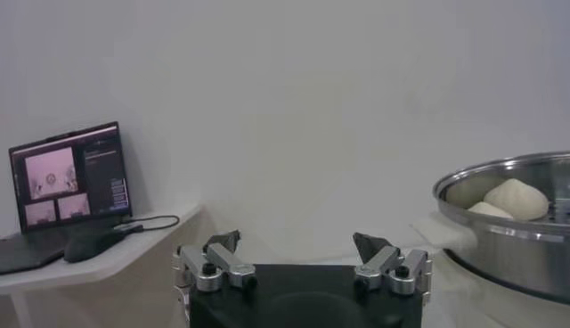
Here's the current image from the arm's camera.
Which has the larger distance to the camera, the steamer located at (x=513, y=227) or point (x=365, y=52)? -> point (x=365, y=52)
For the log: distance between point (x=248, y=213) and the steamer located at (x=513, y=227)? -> 0.573 m
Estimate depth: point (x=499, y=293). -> 0.302 m
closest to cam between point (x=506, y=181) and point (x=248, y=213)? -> point (x=506, y=181)
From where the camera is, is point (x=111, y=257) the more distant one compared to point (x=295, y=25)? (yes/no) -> no
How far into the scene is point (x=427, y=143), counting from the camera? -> 0.667 m
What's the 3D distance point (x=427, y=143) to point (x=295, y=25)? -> 0.410 m
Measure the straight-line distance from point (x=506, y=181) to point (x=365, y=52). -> 0.385 m
